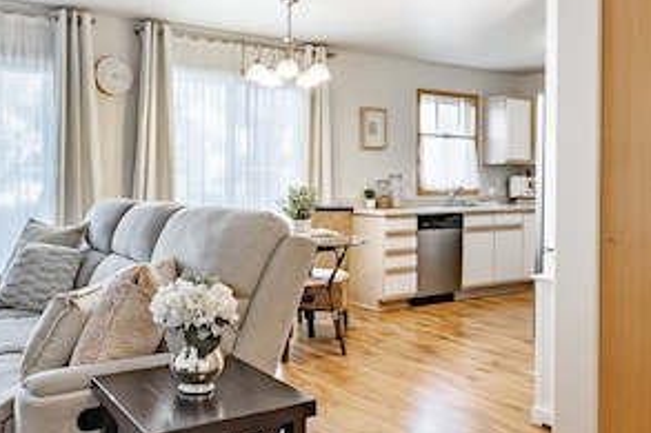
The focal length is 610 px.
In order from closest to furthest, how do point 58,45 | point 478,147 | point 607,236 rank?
point 607,236 < point 58,45 < point 478,147

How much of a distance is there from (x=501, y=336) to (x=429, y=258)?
1.34 meters

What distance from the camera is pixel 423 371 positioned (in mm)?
3969

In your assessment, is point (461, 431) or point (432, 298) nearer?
point (461, 431)

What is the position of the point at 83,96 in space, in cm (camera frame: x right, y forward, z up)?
(-184, 437, 91)

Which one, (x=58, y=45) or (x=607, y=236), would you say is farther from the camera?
(x=58, y=45)

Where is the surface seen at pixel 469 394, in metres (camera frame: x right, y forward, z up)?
(0.77, 3.58, -0.99)

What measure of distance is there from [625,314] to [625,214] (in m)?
0.37

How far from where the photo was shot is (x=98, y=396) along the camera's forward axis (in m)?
1.68

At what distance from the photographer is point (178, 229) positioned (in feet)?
8.47

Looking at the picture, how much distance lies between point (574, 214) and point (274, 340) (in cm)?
132

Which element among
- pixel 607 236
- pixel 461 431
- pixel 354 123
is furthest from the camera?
pixel 354 123

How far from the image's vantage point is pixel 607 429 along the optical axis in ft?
8.24

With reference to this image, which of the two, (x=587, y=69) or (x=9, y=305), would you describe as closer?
(x=587, y=69)

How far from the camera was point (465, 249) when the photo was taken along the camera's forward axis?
21.1 feet

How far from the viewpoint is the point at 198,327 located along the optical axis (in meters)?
1.60

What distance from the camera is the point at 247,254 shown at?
219cm

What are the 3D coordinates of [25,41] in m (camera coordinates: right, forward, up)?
(-2.21, 4.18, 1.29)

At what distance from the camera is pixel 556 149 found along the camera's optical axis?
2.68m

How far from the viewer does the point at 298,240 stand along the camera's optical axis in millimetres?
2220

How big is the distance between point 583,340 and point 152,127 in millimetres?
3448

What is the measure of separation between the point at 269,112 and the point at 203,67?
0.79 meters

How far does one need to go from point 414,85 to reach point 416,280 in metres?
2.18
